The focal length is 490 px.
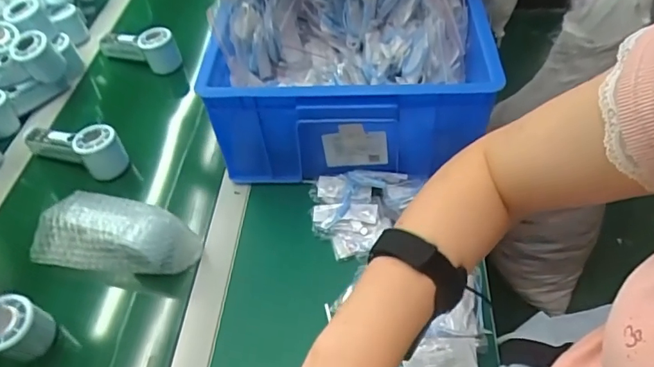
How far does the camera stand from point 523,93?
91.8cm

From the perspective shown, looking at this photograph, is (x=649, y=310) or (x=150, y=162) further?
(x=150, y=162)

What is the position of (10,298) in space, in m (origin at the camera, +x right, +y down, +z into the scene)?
(-0.328, 0.120, 0.506)

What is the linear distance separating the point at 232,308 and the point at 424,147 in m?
0.310

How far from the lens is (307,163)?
63.5 cm

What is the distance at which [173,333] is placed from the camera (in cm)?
54.0

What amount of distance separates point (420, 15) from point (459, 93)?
19.7 cm

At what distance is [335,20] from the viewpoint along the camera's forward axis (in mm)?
675

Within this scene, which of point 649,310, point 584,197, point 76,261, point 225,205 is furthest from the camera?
point 225,205

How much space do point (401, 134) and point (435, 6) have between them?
0.174m

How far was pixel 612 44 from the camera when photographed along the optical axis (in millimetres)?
816

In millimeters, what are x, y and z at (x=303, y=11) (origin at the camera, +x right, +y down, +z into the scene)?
(-32, -232, 660)

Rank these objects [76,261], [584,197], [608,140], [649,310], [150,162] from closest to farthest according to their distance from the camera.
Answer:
[649,310] → [608,140] → [584,197] → [76,261] → [150,162]

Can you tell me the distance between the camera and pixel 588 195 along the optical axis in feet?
0.973

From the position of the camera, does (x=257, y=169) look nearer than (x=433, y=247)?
No

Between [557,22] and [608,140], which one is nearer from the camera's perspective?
[608,140]

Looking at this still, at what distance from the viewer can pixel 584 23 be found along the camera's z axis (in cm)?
106.7

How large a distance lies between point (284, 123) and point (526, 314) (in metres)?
1.009

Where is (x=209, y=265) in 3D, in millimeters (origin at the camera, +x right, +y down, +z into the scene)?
(-151, 106, 628)

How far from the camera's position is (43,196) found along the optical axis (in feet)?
2.651

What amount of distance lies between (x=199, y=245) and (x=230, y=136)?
0.448 feet

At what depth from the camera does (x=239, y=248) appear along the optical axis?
0.585m

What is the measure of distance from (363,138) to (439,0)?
0.197m
